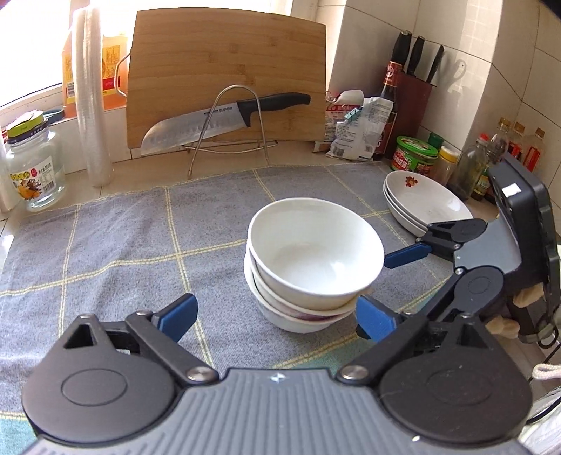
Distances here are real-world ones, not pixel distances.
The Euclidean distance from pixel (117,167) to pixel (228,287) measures 34 cm.
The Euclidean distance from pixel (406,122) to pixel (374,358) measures 64 cm.
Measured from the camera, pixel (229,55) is 35 cm away.
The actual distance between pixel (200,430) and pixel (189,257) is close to 26 cm.
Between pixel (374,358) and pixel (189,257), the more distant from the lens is pixel (189,257).
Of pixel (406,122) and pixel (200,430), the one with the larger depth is pixel (406,122).
